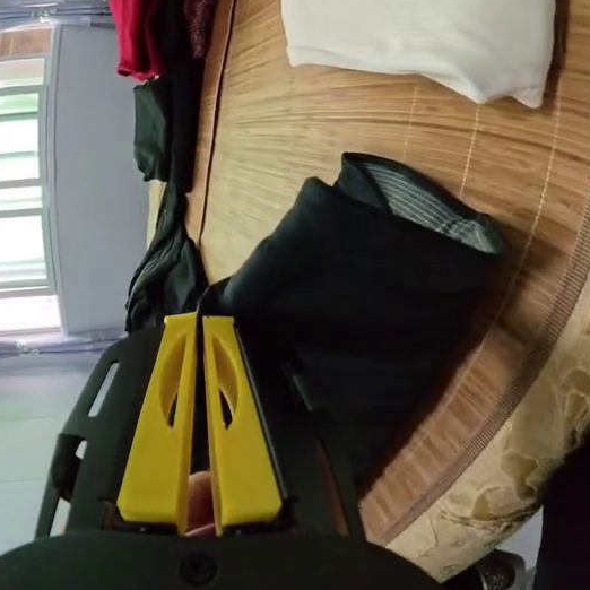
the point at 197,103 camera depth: 0.796 m.
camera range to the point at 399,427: 0.306 m.
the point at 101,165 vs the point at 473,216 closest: The point at 473,216.
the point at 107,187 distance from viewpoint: 1.928 m.
